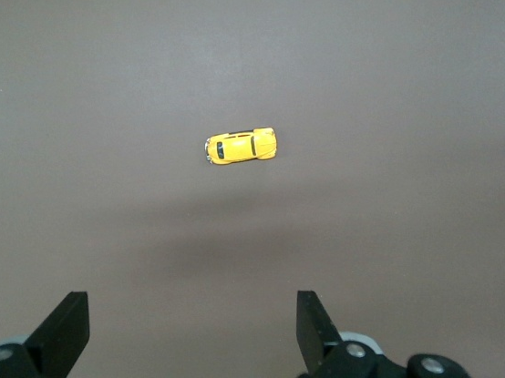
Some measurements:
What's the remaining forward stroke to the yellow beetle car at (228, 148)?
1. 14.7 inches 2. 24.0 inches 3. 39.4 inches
1
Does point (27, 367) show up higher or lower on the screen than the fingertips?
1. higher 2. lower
2
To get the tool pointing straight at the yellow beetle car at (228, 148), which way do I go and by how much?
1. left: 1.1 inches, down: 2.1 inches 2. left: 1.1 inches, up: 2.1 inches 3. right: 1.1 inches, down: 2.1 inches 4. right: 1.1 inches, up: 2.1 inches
4
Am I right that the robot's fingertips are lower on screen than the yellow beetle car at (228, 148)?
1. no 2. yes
2
